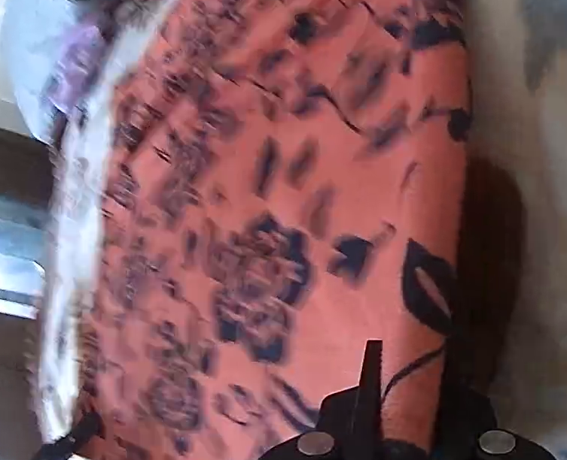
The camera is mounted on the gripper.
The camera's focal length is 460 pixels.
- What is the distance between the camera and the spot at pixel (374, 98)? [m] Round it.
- About 0.17 m.
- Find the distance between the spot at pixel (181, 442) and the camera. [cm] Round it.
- The camera is 27 cm from the spot at pixel (181, 442).
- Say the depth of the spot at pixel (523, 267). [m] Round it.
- I'd estimate 0.12 m.
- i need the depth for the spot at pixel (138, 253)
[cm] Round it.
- 39 cm, roughly.
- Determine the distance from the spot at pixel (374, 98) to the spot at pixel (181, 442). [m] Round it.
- About 0.23 m apart.
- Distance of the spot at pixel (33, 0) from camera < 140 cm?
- Yes.
